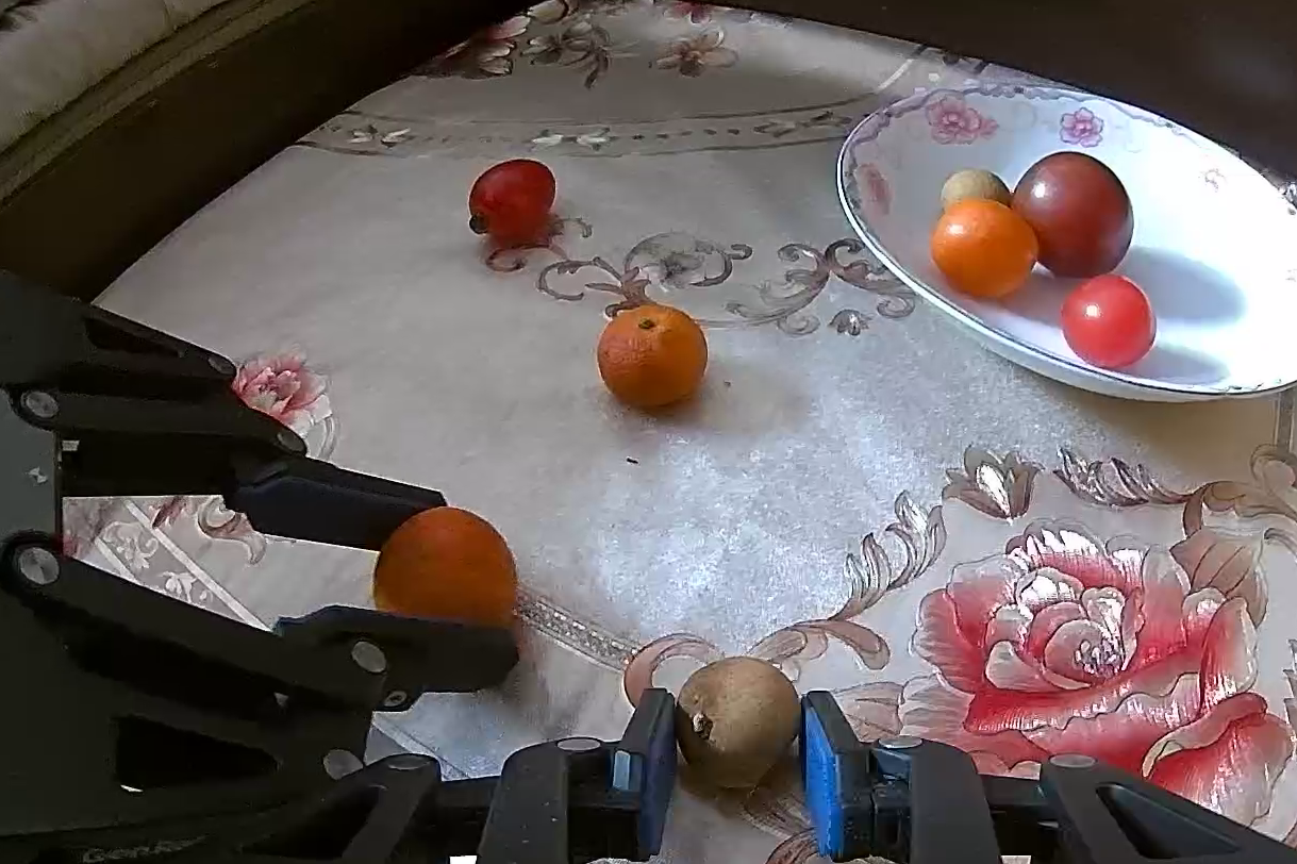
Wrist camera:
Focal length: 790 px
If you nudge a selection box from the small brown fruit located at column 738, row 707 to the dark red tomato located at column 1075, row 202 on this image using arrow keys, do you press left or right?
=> Right.
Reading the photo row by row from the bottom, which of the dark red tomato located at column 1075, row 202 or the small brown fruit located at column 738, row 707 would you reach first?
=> The small brown fruit.
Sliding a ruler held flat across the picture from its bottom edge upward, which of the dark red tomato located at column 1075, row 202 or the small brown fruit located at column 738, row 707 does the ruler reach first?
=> The small brown fruit.
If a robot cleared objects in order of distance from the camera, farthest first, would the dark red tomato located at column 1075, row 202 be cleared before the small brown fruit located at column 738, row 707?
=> Yes.
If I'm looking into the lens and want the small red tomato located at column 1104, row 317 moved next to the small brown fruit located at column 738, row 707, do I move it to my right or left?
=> Right.
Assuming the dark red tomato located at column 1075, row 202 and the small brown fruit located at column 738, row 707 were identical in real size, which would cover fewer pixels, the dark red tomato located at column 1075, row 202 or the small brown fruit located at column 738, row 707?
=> The dark red tomato.
